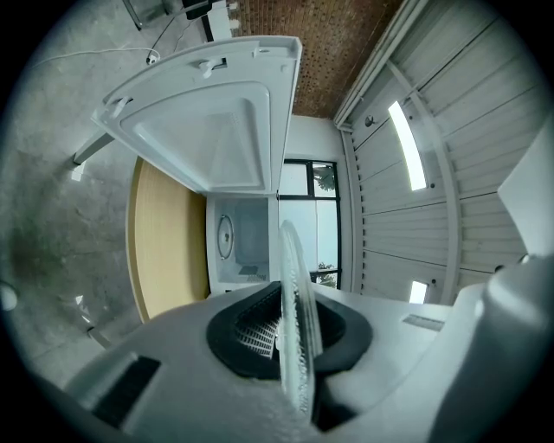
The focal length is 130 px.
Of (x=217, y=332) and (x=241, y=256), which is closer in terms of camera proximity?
(x=217, y=332)

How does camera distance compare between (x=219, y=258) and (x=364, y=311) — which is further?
(x=219, y=258)

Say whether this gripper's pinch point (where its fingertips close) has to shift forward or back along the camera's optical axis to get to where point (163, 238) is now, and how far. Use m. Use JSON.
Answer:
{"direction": "forward", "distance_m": 0.115}

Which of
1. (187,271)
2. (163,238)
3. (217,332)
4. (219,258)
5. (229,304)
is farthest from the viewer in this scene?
(219,258)

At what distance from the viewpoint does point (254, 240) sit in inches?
17.24

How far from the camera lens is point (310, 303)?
77mm

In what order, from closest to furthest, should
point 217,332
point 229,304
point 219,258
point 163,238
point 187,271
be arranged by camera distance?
1. point 217,332
2. point 229,304
3. point 163,238
4. point 187,271
5. point 219,258

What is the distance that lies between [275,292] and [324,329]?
0.140 feet

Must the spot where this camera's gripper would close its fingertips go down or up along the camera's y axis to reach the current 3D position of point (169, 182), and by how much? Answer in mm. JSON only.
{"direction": "up", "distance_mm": 140}

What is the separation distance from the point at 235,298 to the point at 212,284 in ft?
1.310

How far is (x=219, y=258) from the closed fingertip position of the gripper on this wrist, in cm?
37.2

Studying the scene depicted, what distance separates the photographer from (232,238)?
1.416ft

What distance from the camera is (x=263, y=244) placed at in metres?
0.437

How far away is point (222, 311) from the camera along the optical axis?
2.41 inches

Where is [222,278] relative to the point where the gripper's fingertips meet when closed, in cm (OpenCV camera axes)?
(-19.4, 14.1, 29.2)

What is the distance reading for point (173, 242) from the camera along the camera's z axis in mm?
258

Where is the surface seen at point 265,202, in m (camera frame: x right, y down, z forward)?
(-0.042, -0.059, 0.426)

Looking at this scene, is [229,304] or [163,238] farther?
[163,238]

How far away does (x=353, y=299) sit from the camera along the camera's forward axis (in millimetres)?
68

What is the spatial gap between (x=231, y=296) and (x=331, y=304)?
0.210ft

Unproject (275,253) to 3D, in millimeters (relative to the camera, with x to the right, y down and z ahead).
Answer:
(-8, 103, 409)

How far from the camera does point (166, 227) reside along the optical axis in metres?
0.236

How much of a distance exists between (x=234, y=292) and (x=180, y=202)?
308mm

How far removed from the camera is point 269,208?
0.411 meters

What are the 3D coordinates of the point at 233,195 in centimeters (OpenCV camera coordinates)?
(-14.0, -7.8, 39.2)

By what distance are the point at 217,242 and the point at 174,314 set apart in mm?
384

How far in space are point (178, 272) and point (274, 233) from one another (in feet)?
0.956
